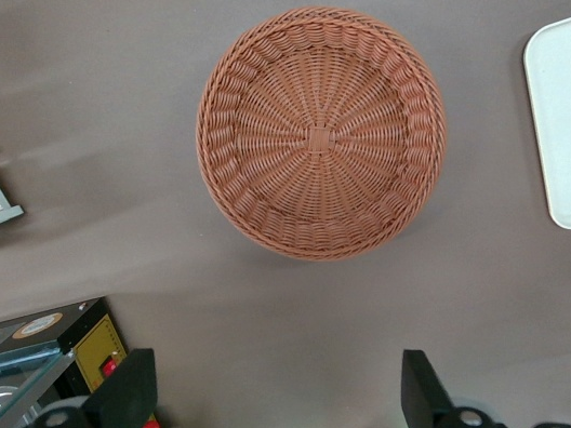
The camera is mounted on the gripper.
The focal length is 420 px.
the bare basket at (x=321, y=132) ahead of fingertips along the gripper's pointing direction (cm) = 38.9
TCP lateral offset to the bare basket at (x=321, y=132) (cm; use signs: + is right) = +2.5
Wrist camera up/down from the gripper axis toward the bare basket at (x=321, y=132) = up
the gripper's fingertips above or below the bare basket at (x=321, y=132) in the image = below
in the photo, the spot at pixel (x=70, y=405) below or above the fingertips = below
